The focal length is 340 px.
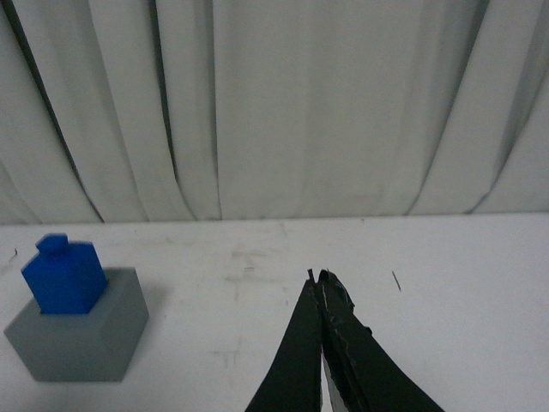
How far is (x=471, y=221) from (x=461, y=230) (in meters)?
0.042

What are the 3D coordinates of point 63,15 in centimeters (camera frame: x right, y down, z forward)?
(-25.7, -23.7, 41.2)

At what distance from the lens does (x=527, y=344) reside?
0.392m

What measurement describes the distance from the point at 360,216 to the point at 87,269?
45.0 cm

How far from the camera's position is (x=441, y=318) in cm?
42.7

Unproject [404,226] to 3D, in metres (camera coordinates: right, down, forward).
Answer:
(0.229, 0.028, 0.603)

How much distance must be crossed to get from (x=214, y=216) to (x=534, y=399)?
494mm

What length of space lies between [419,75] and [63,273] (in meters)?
0.495

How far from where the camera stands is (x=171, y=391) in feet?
1.125

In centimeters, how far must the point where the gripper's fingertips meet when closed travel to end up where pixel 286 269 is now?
41.0

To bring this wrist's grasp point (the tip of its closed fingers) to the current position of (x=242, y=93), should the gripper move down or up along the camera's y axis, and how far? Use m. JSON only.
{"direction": "up", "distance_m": 0.182}

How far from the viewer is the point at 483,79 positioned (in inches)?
18.71

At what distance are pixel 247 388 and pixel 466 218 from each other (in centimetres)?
50.2

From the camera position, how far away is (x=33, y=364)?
33.9cm

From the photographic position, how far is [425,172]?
1.865 ft

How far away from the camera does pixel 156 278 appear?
495 mm

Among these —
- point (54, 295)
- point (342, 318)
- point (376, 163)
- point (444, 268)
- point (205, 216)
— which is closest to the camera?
point (342, 318)

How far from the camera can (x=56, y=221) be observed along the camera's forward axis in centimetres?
61.6

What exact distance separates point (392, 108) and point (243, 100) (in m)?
0.216

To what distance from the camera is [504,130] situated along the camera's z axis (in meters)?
0.533

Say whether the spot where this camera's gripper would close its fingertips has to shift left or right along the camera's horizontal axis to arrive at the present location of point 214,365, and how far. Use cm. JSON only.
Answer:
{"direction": "left", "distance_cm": 7.3}

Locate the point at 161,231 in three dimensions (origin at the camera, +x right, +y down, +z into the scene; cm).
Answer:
(-19.8, 3.7, 59.9)

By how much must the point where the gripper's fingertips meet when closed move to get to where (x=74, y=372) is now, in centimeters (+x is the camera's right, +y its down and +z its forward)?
(-21.2, 14.3, 24.4)

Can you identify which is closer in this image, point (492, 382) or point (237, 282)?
point (492, 382)

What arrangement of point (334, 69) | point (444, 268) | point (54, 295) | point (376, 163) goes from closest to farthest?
point (54, 295) < point (334, 69) < point (444, 268) < point (376, 163)

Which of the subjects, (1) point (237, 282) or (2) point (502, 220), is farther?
(2) point (502, 220)
